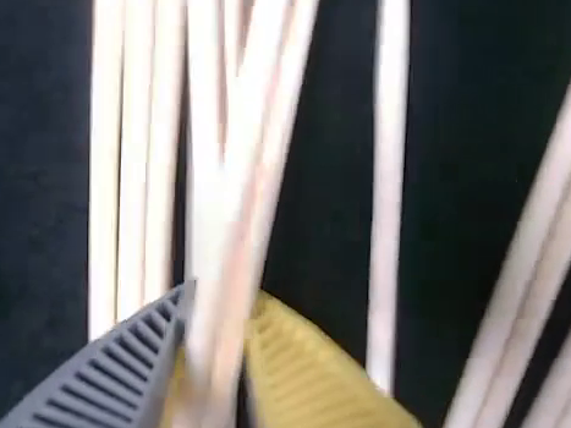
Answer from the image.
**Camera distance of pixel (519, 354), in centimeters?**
12.4

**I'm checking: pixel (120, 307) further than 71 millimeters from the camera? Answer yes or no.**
Yes

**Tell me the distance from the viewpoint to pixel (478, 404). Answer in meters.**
0.127

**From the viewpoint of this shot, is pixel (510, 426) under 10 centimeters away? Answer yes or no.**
No

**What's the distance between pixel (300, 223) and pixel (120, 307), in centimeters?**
4.4

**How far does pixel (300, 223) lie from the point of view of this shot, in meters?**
0.116

